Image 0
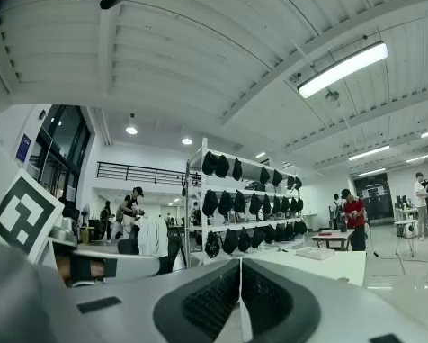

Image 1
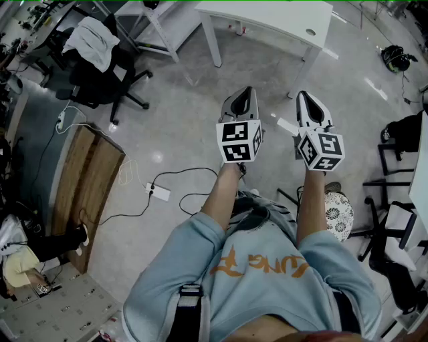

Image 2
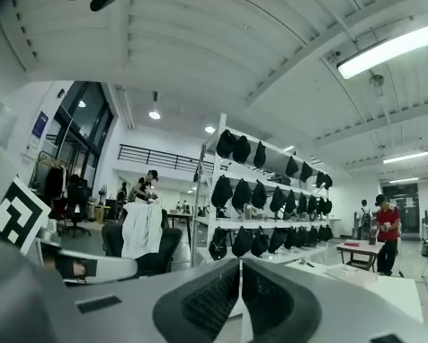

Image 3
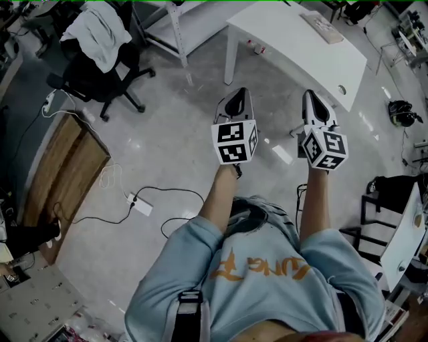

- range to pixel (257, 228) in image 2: 115 centimetres
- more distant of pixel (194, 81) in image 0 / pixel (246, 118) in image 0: pixel (246, 118) in image 0
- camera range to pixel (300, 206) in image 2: 136 centimetres
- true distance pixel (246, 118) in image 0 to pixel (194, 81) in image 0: 115 centimetres
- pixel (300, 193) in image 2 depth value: 143 centimetres
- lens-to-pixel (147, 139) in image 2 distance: 678 centimetres
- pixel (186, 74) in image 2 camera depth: 182 centimetres
